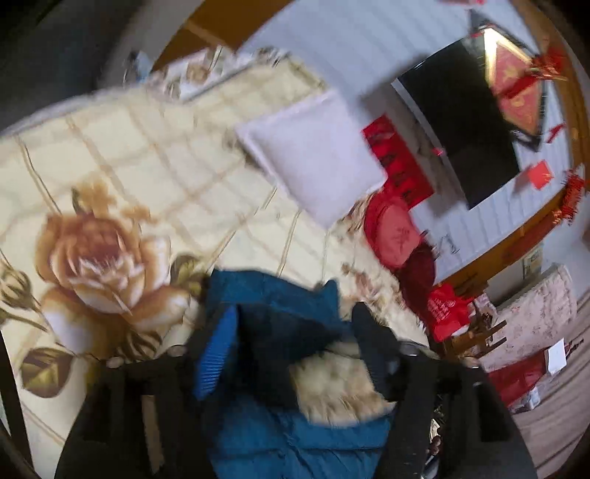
**Question:** Where along the depth axis is the surface at (376, 214), counting from the camera (meters)?
**Answer:** ~0.986 m

**Question:** In terms of depth, which comes first from the camera: the surface at (452, 184) or the surface at (245, 185)?
**Answer:** the surface at (245, 185)

**Question:** Along the viewing direction, how far away is the surface at (430, 87) (meters)?
**Answer:** ~0.592 m

